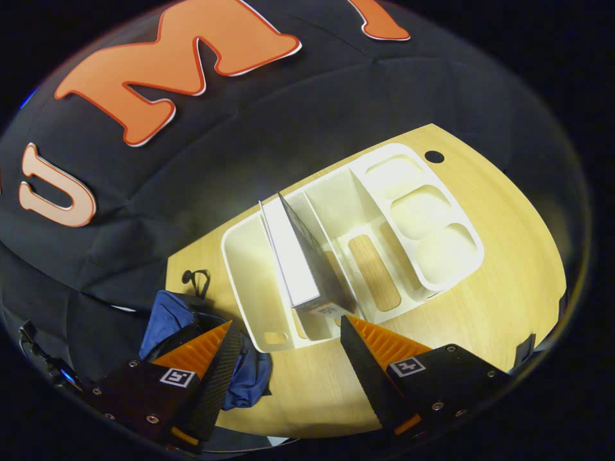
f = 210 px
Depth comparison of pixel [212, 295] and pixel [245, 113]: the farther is pixel [212, 295].
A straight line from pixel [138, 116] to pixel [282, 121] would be 27.4 cm long.
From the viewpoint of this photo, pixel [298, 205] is 32.1 cm away.
